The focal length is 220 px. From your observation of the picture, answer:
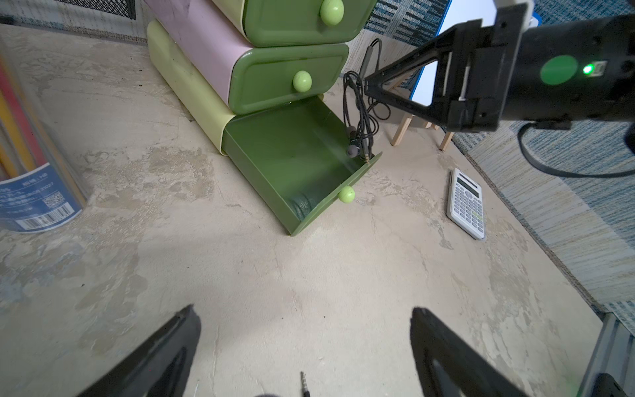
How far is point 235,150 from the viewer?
274mm

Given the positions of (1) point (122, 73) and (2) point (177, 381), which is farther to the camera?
(1) point (122, 73)

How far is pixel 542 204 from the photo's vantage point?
56.5 cm

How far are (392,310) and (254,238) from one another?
0.645ft

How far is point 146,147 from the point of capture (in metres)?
0.279

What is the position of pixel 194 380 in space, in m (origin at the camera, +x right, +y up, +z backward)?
(-0.092, -0.145, -0.183)

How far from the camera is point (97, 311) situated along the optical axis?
0.184 metres

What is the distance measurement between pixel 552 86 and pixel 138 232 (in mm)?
348

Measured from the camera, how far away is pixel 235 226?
0.268m

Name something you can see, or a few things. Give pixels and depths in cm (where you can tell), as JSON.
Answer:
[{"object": "jack plug", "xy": [303, 382], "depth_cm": 20.9}, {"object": "bottom drawer", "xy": [329, 202]}, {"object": "held black earphones", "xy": [360, 116]}]

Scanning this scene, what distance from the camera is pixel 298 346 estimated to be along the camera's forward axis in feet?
0.739

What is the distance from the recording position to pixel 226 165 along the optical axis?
0.309m

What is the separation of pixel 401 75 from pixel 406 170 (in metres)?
0.310

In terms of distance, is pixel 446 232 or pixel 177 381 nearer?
pixel 177 381

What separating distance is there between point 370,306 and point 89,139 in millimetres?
383

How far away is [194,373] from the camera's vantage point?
18.5 centimetres

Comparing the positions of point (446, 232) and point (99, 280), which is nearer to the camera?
point (99, 280)

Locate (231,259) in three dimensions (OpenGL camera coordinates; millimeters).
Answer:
(-84, -69, -245)
